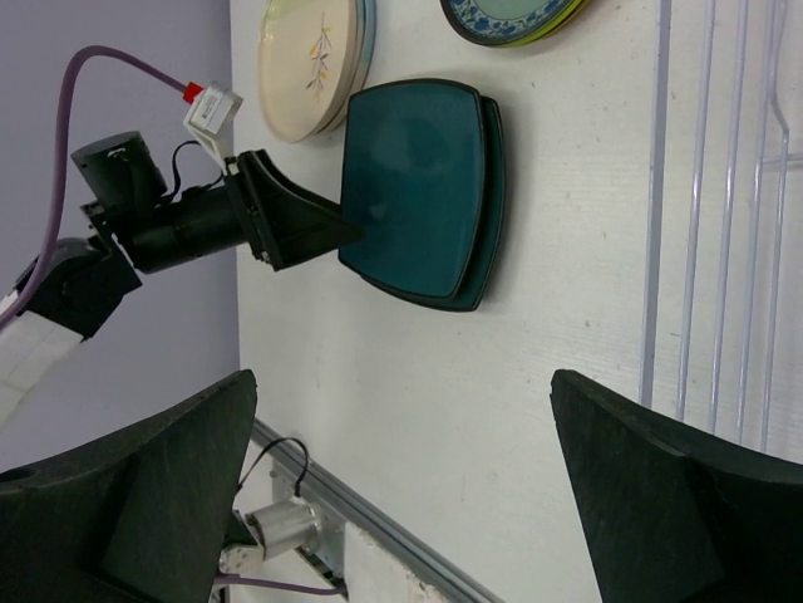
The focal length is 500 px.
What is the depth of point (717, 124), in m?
0.28
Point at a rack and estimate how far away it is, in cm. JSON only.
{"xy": [734, 325], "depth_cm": 28.4}
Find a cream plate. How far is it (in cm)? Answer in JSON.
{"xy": [308, 44], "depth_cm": 54.8}
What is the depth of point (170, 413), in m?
0.11
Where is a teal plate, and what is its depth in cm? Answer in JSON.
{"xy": [467, 300], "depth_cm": 41.4}
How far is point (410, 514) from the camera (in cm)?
53.1
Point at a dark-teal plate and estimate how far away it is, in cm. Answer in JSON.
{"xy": [414, 162], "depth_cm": 43.6}
